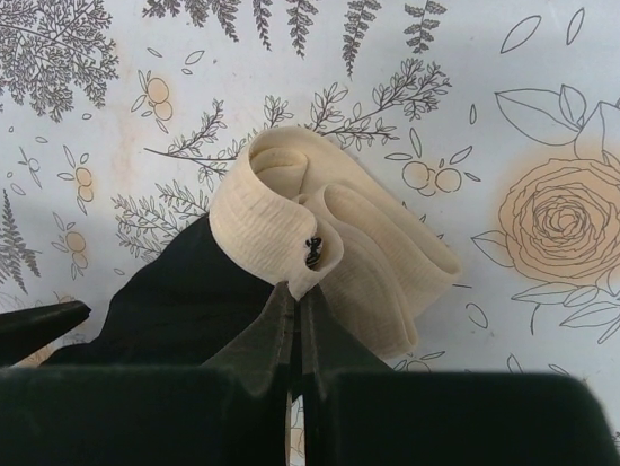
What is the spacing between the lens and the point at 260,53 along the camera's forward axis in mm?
153

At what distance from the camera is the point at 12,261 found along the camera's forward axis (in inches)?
9.53

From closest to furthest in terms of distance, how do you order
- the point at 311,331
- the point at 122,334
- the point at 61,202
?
the point at 311,331
the point at 122,334
the point at 61,202

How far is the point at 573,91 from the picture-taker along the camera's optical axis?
0.410ft

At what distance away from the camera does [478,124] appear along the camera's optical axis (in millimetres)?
137

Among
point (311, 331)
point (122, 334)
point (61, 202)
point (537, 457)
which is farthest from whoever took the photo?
point (61, 202)

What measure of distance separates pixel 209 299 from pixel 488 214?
0.350 feet

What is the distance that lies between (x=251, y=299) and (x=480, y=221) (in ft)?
0.28

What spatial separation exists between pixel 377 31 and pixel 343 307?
0.09 metres

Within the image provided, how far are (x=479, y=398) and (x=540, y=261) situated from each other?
4.96 inches

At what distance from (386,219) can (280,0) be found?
0.08m

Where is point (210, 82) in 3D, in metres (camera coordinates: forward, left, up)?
(0.164, 0.037, 0.056)

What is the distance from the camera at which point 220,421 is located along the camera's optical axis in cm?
3.4

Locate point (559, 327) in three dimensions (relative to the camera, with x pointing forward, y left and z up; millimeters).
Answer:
(147, -83, -32)

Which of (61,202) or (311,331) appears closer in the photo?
(311,331)

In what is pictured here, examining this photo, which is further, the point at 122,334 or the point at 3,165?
the point at 3,165

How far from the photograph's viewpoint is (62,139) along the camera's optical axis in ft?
0.65

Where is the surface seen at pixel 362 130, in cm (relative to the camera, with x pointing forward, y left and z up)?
(15.0, -1.8, 3.5)

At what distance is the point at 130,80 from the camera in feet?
0.58

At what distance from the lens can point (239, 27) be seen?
0.15m

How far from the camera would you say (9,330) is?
17.2 cm

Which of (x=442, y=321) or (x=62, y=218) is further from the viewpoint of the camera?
(x=62, y=218)

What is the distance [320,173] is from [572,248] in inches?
3.27
